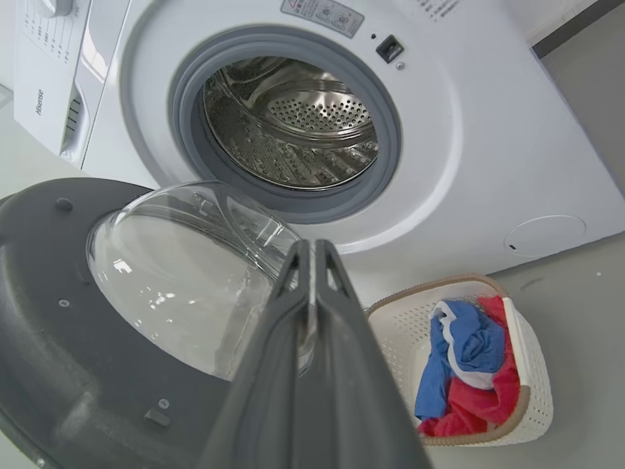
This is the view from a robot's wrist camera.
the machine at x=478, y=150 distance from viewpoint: 40.6 cm
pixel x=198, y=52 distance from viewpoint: 38.1 cm
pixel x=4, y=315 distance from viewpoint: 21.3 cm
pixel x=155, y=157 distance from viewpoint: 53.7 cm
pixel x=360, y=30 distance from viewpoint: 33.3 cm
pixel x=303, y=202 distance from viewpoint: 61.7 cm
